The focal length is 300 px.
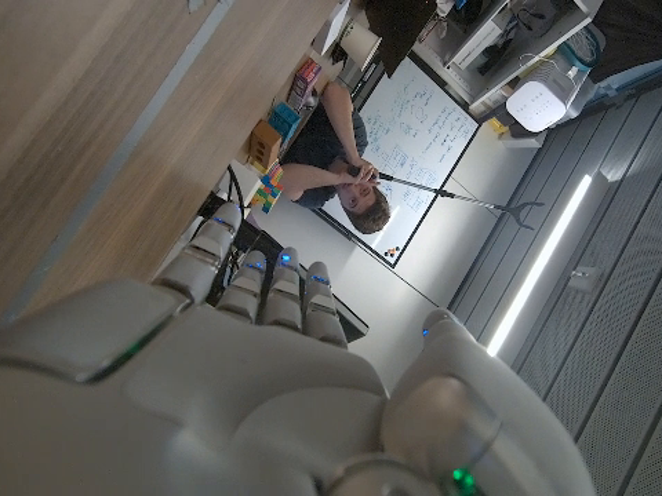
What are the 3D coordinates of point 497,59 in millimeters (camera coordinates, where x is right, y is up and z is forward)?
(1196, 1246, 2173)

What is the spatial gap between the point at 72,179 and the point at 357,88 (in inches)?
83.66

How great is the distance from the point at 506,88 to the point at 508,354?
1641mm

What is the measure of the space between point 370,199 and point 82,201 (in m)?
1.177

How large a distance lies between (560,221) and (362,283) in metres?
1.338

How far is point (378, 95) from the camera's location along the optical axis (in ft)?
6.974

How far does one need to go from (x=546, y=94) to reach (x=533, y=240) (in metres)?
0.862

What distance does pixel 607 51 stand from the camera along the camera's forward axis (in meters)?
1.929

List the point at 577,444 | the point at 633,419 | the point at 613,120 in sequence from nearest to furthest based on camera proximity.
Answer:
1. the point at 633,419
2. the point at 577,444
3. the point at 613,120

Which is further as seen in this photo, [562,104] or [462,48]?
[462,48]

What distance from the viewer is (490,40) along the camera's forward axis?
1.959 m

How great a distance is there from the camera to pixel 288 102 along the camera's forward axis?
782 mm

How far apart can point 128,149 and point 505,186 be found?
9.541ft

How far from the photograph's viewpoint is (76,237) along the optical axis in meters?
0.258

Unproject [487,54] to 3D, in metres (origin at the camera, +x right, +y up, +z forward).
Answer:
(1.118, 1.272, 2.159)

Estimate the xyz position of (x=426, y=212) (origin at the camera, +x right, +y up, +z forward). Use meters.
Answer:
(0.707, 0.237, 2.217)

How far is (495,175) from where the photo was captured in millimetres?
2576

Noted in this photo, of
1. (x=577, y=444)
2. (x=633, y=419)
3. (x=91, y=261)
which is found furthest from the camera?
(x=577, y=444)

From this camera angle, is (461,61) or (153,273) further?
(461,61)

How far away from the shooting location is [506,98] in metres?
2.152

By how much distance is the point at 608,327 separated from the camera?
4.432 ft

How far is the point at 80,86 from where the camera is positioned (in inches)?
7.09

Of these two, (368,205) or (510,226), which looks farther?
(510,226)
